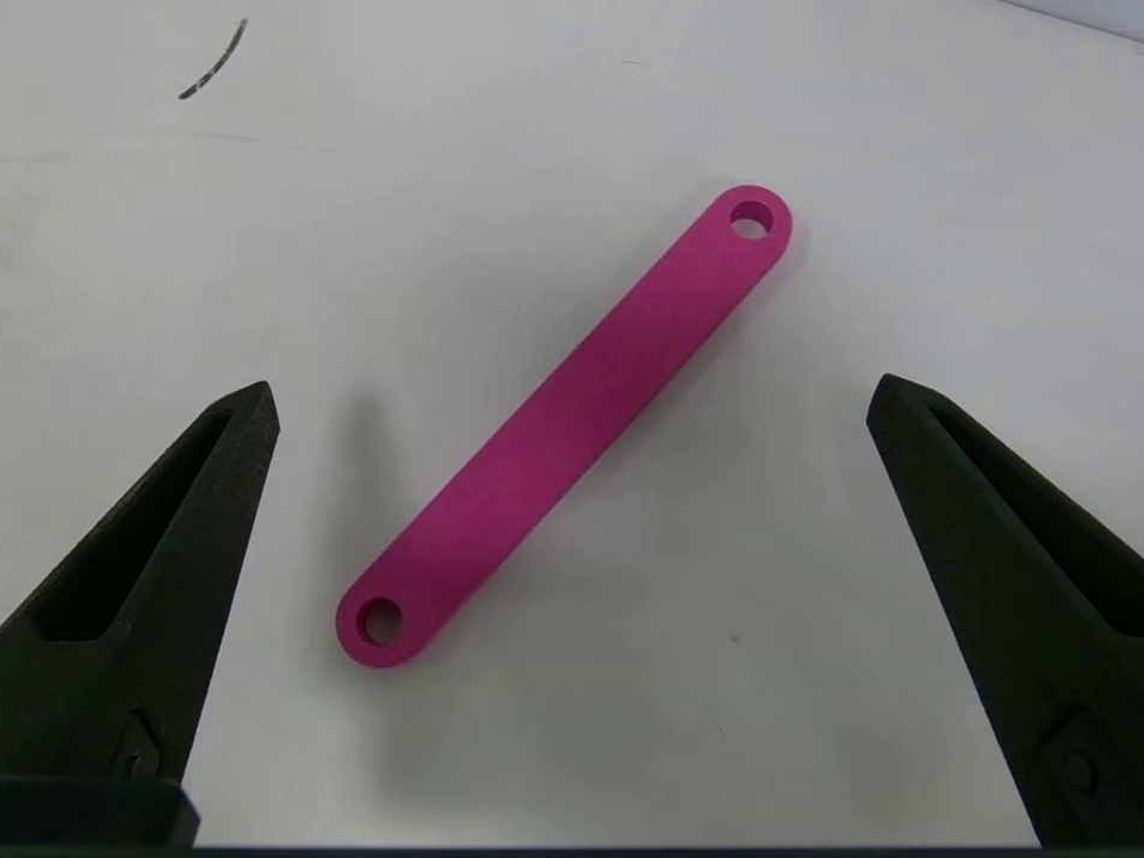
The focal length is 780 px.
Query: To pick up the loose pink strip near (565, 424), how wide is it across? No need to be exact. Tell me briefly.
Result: To grasp the loose pink strip near (565, 424), the gripper must open about 2 centimeters.
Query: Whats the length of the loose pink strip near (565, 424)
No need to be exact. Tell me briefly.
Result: The overall length of the loose pink strip near (565, 424) works out to 13 centimeters.
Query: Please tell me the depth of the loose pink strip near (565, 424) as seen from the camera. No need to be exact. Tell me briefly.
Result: The loose pink strip near (565, 424) is at a depth of 15 centimeters.
